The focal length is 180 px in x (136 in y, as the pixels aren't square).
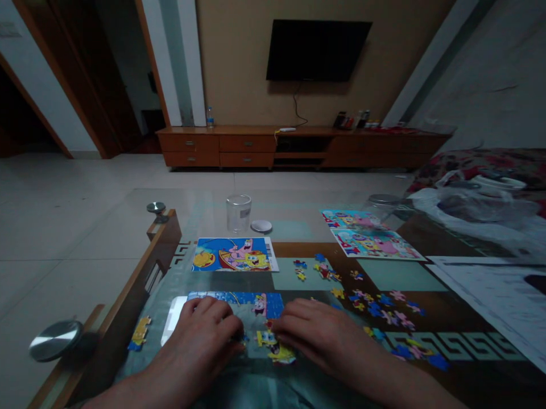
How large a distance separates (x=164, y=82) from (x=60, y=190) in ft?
4.634

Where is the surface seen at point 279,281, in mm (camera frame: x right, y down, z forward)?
(10, 183, 333)

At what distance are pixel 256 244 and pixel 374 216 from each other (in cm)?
35.7

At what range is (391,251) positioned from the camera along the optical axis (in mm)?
445

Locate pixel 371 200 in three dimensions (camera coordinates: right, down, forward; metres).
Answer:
(0.203, -0.010, 0.430)

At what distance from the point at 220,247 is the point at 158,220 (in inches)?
11.56

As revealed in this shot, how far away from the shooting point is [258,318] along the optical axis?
268 millimetres

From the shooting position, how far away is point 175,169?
4.973 feet

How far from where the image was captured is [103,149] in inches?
61.07

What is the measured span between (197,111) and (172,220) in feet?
4.973

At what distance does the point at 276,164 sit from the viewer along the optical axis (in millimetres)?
1630

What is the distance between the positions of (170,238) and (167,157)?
4.111 feet

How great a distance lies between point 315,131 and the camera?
1.697 meters

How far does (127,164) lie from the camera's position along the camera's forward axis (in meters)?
1.607

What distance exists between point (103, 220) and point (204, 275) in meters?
0.994

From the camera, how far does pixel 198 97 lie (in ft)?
4.575

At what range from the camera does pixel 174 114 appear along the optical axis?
4.682ft

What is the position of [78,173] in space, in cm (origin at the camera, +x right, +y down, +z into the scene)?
(-177.9, -37.5, 130.5)
